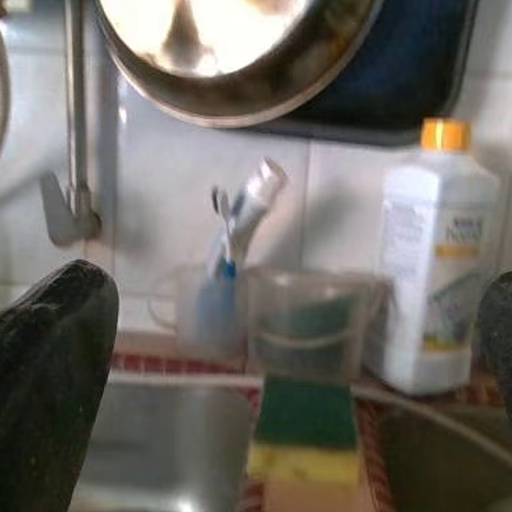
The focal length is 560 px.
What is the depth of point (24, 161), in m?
0.568
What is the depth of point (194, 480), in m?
0.506
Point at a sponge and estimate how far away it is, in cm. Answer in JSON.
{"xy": [305, 440], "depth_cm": 35.2}
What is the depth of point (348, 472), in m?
0.344
